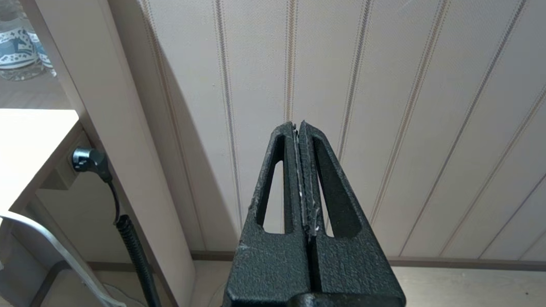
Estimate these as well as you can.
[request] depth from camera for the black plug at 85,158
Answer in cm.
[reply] 44.5 centimetres
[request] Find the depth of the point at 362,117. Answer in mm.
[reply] 639 millimetres
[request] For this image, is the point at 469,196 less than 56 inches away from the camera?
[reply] yes
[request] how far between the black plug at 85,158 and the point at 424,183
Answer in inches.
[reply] 26.2 inches
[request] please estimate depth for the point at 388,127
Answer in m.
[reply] 0.648 metres
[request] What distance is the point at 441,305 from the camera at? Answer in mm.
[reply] 967 millimetres
